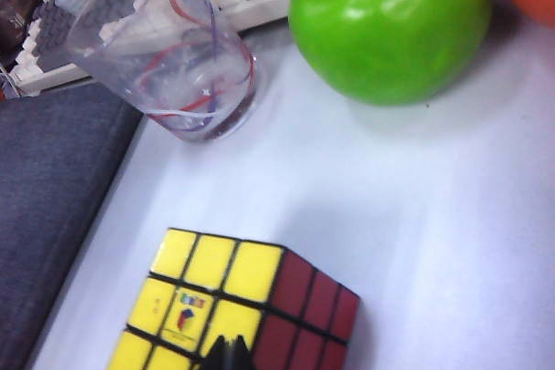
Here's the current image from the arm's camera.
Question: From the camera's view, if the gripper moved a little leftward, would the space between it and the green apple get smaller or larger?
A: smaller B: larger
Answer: B: larger

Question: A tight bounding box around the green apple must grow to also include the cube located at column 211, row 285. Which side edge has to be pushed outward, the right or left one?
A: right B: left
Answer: B: left

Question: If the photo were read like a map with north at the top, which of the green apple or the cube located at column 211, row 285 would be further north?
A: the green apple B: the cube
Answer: A: the green apple

